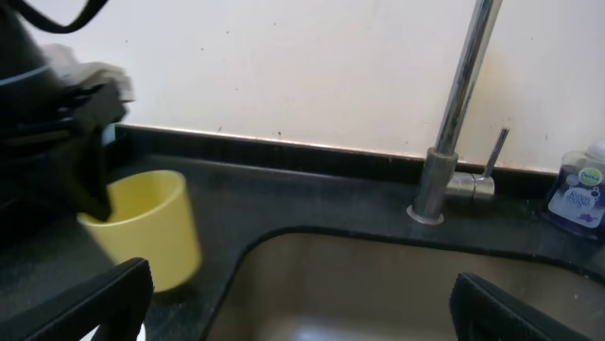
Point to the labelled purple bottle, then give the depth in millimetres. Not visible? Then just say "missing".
x=578, y=193, 388 millimeters
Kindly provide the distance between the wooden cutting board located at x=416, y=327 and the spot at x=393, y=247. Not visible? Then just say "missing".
missing
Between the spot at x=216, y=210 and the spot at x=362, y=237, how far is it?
188 millimeters
